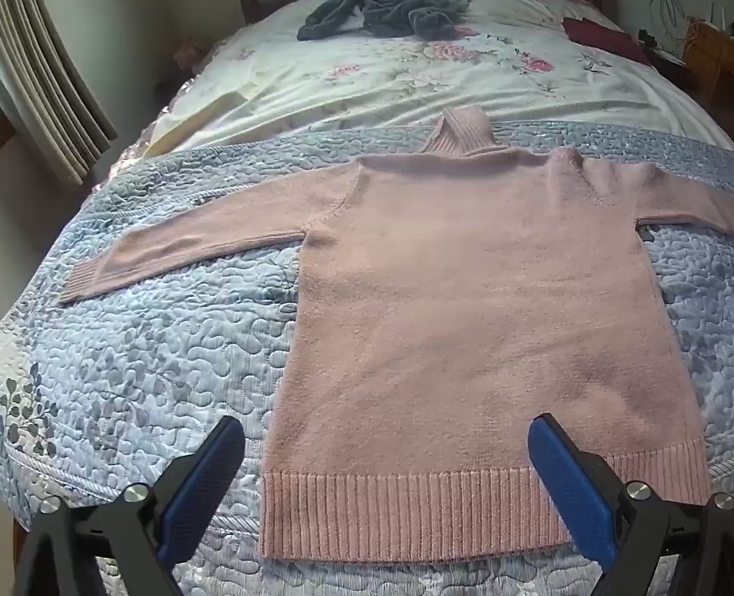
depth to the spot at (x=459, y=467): 0.266 m.
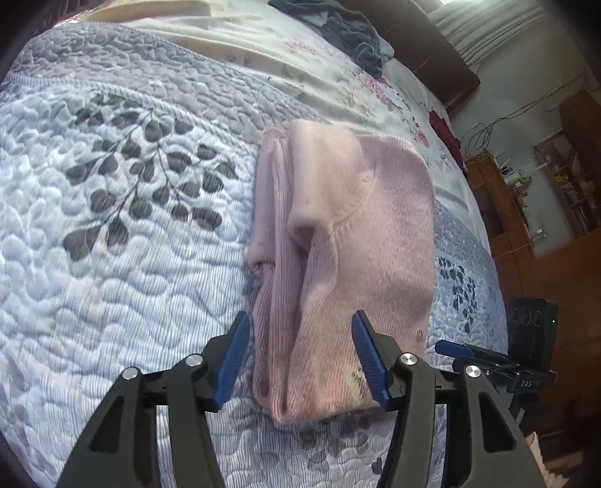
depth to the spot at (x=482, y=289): 0.511 m.
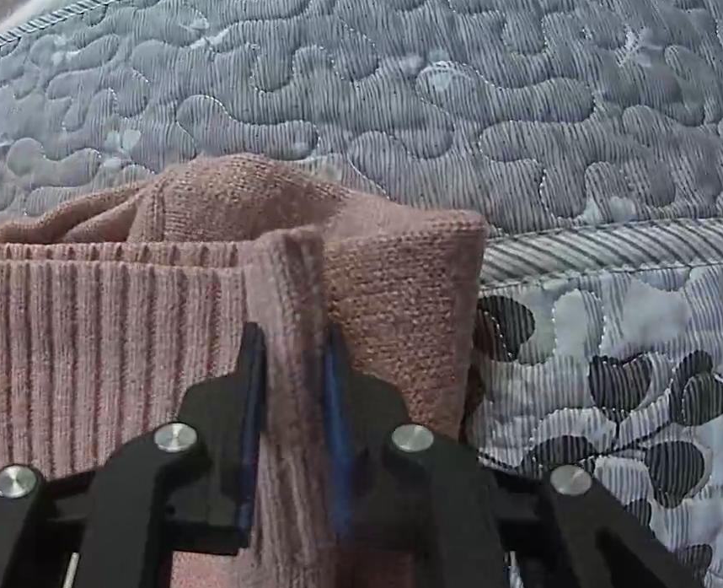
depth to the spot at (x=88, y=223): 0.174 m.
